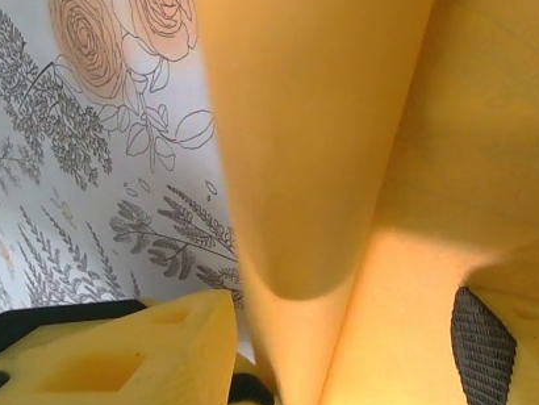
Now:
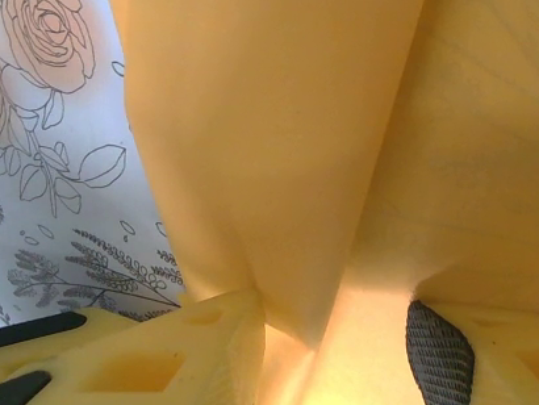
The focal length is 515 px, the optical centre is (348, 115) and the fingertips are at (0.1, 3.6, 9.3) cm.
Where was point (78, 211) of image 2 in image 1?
[171, 168]
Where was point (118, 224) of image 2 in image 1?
[204, 183]
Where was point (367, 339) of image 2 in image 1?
[414, 318]
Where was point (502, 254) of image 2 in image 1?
out of view
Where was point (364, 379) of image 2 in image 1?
[412, 355]
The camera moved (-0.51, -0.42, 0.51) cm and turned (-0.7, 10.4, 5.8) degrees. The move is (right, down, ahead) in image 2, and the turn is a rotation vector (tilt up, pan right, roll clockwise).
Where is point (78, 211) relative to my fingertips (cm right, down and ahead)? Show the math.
Match in image 1: (171, 168)
Lens distortion: small
With the camera's turn undone = (171, 168) rotated by (0.7, -10.4, -5.8) degrees = (65, 190)
Disparity in y = 190 - 211 = -21 px
Pixels from centre = 190 - 115 = 75 px
Depth = (focal length · move down - pixels from centre · move ahead) / disparity = (515 · (-0.42) - 75 · 0.51) / (-21) = (-216.3 - 38.25) / (-21) = -254.55 / (-21) = 12.1 cm
Right of the camera = (x - centre x) · depth / focal length = (78 - 348) · 12.1 / 515 = -6.3 cm
Down from the camera = (y - centre y) · depth / focal length = (211 - 115) · 12.1 / 515 = 2.3 cm
Offset = (right, down, depth) - fingertips = (-6.3, 2.3, 12.1) - (0.1, 3.6, 9.3) = (-6.4, -1.3, 2.8) cm
Between the fingers? no
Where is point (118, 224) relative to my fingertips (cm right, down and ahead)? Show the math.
Match in image 1: (204, 183)
Lens distortion: small
With the camera's turn undone = (204, 183) rotated by (0.7, -10.4, -5.8) degrees = (105, 201)
Disparity in y = 201 - 224 = -23 px
Pixels from centre = 201 - 115 = 86 px
Depth = (focal length · move down - pixels from centre · move ahead) / disparity = (515 · (-0.42) - 86 · 0.51) / (-23) = (-216.3 - 43.86) / (-23) = -260.16 / (-23) = 11.3 cm
Right of the camera = (x - centre x) · depth / focal length = (118 - 348) · 11.3 / 515 = -5.0 cm
Down from the camera = (y - centre y) · depth / focal length = (224 - 115) · 11.3 / 515 = 2.4 cm
Offset = (right, down, depth) - fingertips = (-5.0, 2.4, 11.3) - (0.1, 3.6, 9.3) = (-5.1, -1.2, 2.0) cm
Between the fingers? no
